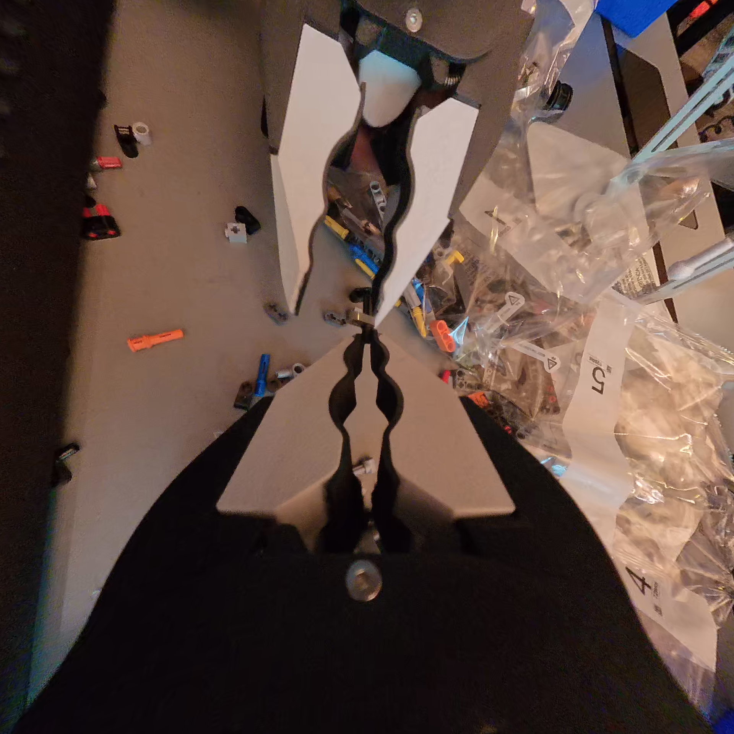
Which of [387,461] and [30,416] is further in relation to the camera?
[30,416]

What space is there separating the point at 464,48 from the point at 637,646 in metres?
0.17

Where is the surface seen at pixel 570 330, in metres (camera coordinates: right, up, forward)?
(0.151, 0.027, 0.229)

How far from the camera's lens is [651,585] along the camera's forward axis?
0.22 m

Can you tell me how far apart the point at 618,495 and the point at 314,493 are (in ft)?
0.72

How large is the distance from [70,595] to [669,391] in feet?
1.31

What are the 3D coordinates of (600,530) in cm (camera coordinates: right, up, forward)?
(14.7, -10.3, 19.4)

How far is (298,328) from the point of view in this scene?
192 millimetres

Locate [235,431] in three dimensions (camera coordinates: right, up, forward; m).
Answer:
(-0.035, -0.017, 0.082)

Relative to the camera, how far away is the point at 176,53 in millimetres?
195

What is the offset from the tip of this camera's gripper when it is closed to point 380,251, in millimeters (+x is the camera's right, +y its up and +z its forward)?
(9, 61, 50)

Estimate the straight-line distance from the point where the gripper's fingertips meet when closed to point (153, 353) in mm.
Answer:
114

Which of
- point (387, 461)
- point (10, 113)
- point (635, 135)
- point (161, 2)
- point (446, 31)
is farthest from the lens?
point (635, 135)

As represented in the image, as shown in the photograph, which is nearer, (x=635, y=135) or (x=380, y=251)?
(x=380, y=251)

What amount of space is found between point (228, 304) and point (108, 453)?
0.311ft

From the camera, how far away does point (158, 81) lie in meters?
0.19

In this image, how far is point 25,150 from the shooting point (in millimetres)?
137

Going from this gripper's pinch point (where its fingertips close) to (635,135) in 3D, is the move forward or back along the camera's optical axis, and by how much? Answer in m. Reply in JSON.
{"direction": "forward", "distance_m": 0.230}

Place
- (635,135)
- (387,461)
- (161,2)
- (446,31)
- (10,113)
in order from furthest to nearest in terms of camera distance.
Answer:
(635,135)
(161,2)
(10,113)
(446,31)
(387,461)

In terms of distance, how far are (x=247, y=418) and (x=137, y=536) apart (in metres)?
0.03

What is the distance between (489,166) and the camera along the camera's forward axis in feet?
0.89

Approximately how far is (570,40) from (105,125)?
1.232 ft

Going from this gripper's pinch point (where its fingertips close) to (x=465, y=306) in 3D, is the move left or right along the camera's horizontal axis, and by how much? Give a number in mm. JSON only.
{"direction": "right", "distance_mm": 68}

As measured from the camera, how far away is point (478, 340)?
210 millimetres

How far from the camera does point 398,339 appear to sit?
0.707ft

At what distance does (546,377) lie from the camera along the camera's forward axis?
220 mm

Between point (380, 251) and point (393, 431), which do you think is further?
point (380, 251)
